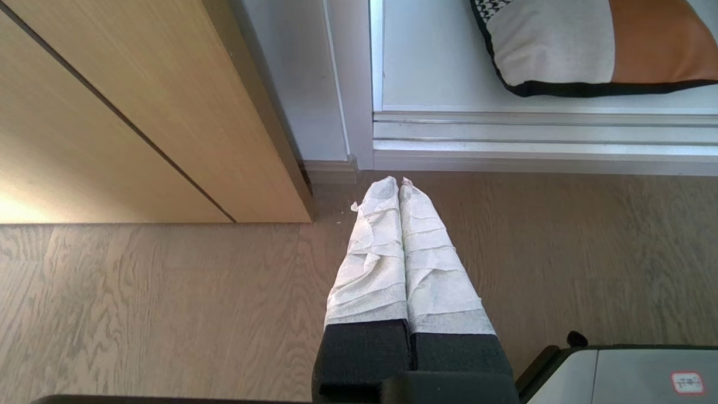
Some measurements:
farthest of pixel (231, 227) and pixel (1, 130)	pixel (231, 227)
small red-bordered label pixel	(687, 383)
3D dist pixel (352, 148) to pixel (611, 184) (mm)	540
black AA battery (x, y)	Black AA battery not visible
